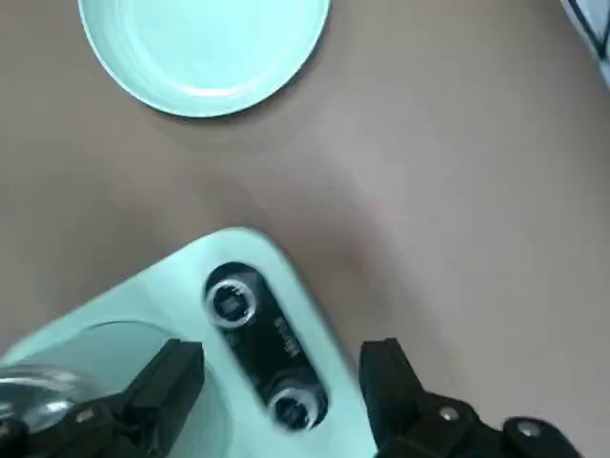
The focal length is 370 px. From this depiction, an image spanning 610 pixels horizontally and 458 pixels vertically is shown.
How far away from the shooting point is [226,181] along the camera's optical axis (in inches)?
12.44

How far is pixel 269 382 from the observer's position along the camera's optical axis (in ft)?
0.875

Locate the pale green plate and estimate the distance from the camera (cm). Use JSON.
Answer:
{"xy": [206, 47], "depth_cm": 30.4}

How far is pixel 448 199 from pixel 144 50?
28.2cm

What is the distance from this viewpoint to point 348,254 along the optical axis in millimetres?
311

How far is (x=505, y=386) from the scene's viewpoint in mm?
307

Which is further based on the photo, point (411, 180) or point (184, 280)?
point (411, 180)

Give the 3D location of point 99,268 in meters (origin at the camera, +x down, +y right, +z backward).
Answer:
(0.032, -0.189, -0.332)

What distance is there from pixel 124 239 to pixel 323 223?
7.03 inches

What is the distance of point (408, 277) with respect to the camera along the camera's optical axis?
0.308m

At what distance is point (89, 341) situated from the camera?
0.782ft

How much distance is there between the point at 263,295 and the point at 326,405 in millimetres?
91

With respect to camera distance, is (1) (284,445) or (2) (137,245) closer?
(1) (284,445)

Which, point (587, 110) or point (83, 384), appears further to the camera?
point (587, 110)

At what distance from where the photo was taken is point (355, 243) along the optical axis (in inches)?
12.20

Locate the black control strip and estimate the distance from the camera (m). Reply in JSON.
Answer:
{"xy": [260, 358], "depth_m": 0.266}

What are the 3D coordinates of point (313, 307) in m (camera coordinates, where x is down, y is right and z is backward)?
(0.054, 0.004, -0.266)

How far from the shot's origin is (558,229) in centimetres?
29.3

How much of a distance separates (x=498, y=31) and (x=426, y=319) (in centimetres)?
23.6
